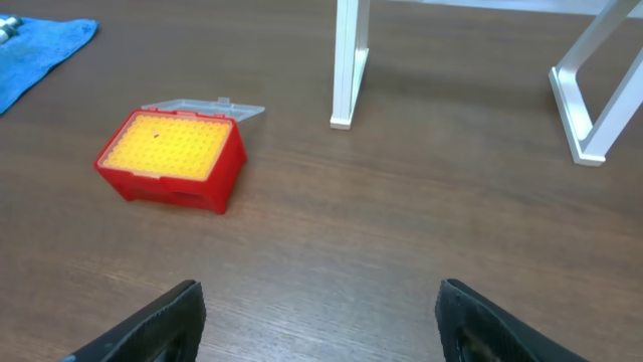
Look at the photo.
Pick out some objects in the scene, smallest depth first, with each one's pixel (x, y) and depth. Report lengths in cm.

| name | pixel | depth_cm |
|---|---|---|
| red pipette tip box | [181, 158] | 31.8 |
| white metal frame | [352, 45] | 34.7 |
| white metal frame | [589, 142] | 35.6 |
| blue cloth | [39, 45] | 54.5 |

